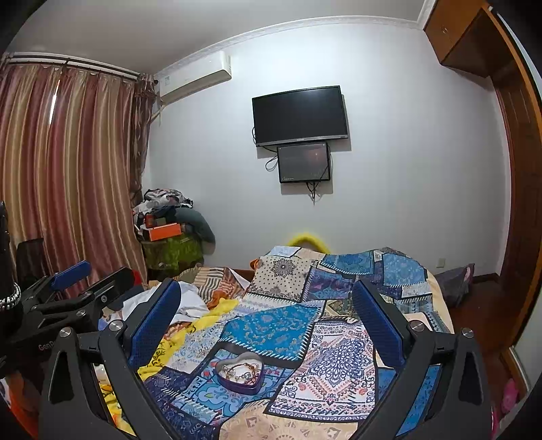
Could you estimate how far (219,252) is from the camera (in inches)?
78.97

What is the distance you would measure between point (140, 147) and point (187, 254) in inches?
51.93

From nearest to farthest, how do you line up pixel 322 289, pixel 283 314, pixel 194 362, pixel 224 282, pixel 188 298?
pixel 194 362, pixel 283 314, pixel 322 289, pixel 188 298, pixel 224 282

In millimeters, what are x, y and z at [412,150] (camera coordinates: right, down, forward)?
(1147, -570, 1243)

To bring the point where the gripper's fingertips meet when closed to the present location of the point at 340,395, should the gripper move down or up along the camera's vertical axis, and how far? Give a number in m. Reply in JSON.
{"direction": "down", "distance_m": 0.247}

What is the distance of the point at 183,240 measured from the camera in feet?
5.710

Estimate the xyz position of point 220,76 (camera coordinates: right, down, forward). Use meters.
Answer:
(-0.413, -1.390, 1.577)

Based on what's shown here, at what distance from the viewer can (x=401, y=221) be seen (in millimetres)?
1389

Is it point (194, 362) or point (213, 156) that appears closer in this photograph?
point (194, 362)

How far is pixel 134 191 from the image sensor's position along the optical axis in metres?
1.907

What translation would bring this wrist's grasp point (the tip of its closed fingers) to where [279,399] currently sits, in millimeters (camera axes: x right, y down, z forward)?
(25, 252, 124)

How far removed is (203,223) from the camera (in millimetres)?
1821

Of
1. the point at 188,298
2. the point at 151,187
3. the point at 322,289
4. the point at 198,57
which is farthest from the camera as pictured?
the point at 151,187

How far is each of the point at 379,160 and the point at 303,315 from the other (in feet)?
4.354

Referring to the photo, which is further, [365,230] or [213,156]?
[213,156]

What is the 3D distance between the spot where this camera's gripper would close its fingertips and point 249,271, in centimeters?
111.4

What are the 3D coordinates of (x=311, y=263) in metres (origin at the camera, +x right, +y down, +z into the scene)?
(0.209, 0.173, 0.892)

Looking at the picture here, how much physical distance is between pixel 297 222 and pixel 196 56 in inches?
80.89

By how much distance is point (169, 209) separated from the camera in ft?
5.485

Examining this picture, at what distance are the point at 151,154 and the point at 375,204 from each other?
2.351 m

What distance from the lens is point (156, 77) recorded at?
1846 mm

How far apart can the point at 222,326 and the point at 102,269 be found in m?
1.579

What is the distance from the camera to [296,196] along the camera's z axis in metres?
1.648

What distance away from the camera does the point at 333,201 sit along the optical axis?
1.556 m

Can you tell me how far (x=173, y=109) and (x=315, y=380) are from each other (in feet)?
8.146

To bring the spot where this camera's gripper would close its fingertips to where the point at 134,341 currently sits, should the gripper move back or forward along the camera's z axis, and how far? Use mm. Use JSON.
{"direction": "back", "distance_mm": 61}

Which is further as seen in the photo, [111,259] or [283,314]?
[111,259]
